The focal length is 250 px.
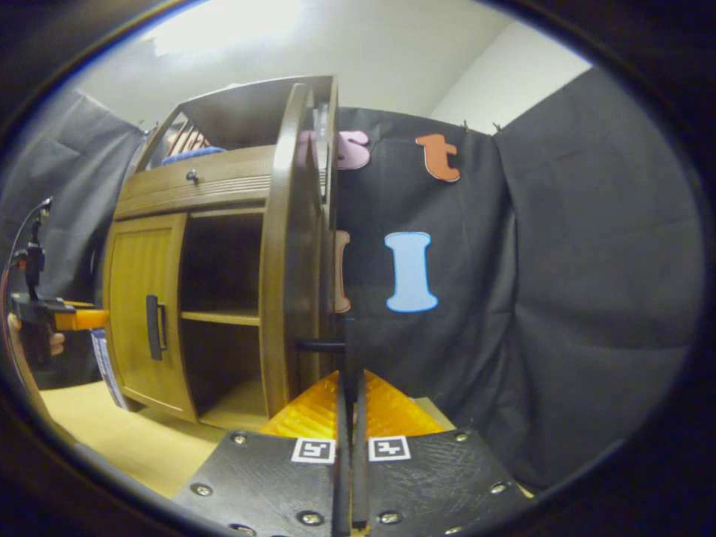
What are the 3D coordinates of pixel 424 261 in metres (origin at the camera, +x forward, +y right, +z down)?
(0.807, 0.233, -0.029)

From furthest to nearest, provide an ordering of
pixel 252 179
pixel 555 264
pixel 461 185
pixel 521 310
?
pixel 461 185, pixel 521 310, pixel 555 264, pixel 252 179

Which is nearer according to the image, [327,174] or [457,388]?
[327,174]

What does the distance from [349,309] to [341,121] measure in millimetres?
920

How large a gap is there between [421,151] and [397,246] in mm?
525

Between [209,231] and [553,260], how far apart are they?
1.054m

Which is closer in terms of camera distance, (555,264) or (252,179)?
(252,179)

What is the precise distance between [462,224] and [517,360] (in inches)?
25.75

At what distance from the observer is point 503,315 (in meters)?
0.786

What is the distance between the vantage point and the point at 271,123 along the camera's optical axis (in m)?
0.726

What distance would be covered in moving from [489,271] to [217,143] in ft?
4.201

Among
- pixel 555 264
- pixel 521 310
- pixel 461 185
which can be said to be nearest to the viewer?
pixel 555 264

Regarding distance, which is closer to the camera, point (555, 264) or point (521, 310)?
point (555, 264)

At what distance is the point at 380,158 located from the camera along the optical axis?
87.3 centimetres

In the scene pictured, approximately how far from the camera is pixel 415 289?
0.785 m

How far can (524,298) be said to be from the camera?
29.25 inches

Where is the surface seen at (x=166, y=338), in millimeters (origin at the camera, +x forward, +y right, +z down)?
(338, -374, 153)

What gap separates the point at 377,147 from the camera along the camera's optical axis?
0.879m

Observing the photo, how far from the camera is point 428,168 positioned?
0.888 meters

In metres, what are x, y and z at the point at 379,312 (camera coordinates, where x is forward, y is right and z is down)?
(0.774, 0.071, 0.166)

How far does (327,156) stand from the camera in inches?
16.53

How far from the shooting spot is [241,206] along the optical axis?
1.283ft

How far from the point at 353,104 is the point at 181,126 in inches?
75.72
